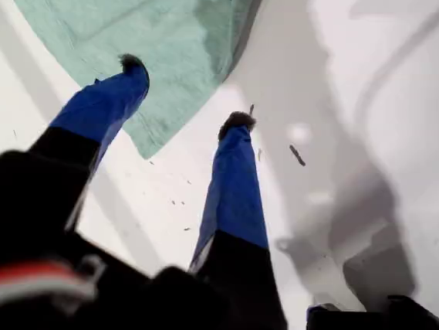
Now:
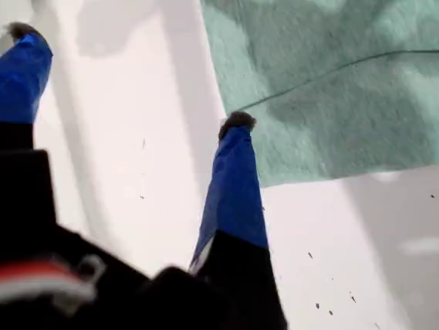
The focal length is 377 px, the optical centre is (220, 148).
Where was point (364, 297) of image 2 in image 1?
[179, 153]
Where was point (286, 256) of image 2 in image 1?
[123, 153]
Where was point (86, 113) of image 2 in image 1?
out of view
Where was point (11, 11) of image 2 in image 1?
out of view
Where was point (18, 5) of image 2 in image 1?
out of view
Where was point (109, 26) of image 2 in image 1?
out of view
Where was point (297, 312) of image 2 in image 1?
[154, 199]
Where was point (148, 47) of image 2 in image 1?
out of view
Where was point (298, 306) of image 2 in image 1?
[152, 193]
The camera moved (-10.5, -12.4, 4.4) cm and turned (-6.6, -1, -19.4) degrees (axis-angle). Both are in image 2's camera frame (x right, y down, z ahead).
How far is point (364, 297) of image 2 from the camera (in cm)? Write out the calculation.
In image 1: (179, 153)
Lens distortion: small
Corrected for the turn = (179, 153) rotated by (6.6, 1, 19.4) degrees = (193, 97)
Parallax in y = 97 − 297 = -200 px
Pixels from centre = 97 − 148 = -51 px
Depth = (focal length × move down − pixels from centre × move ahead) / parallax = (377 × (-12.4) − (-51) × 4.4) / (-200) = (-4674.8 − (-224.4)) / (-200) = -4450.4 / (-200) = 22.3 cm
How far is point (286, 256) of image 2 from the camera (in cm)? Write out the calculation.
In image 1: (123, 153)
Lens distortion: small
Corrected for the turn = (123, 153) rotated by (6.6, 1, 19.4) degrees = (140, 79)
Parallax in y = 79 − 256 = -177 px
Pixels from centre = 79 − 148 = -69 px
Depth = (focal length × move down − pixels from centre × move ahead) / parallax = (377 × (-12.4) − (-69) × 4.4) / (-177) = (-4674.8 − (-303.6)) / (-177) = -4371.2 / (-177) = 24.7 cm
